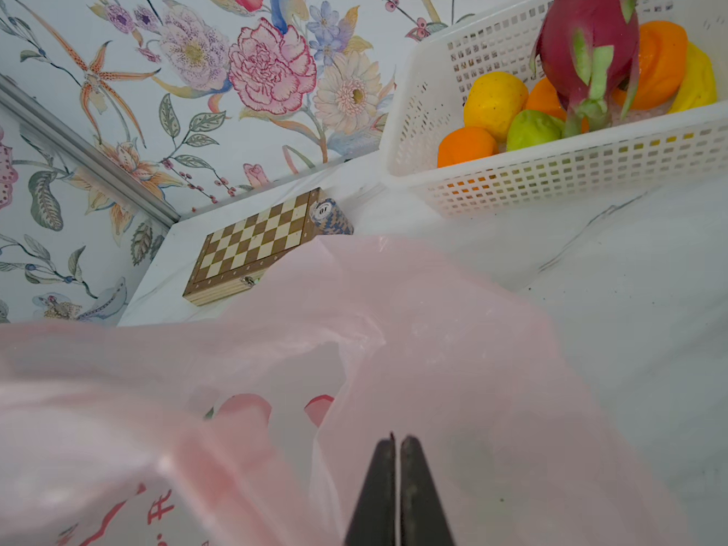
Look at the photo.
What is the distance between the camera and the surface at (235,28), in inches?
Around 20.9 in.

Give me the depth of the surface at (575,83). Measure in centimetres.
The surface at (575,83) sits about 29.6 cm away.

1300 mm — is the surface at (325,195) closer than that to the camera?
Yep.

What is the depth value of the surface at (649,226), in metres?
Looks like 0.306 m.

